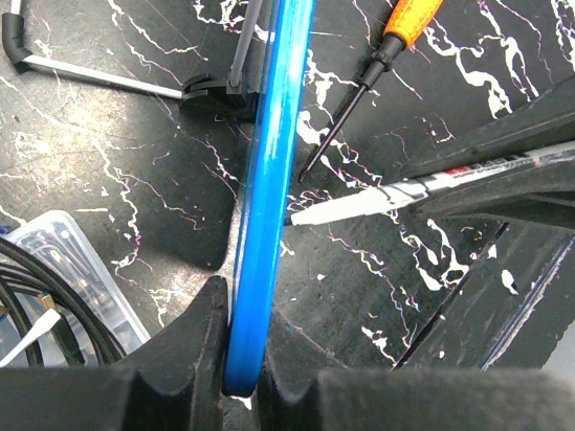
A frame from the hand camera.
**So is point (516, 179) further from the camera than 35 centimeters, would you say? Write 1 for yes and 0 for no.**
0

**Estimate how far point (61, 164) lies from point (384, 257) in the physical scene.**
As the crow flies, point (384, 257) to point (61, 164) is 23.2 centimeters.

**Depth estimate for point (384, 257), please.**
The distance from the camera to point (384, 257) comes out to 34.6 centimeters.

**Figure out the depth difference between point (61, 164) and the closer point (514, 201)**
The distance from the camera to point (61, 164) exceeds that to point (514, 201) by 7.6 centimeters.

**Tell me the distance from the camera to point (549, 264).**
Point (549, 264) sits 42.2 centimeters from the camera.

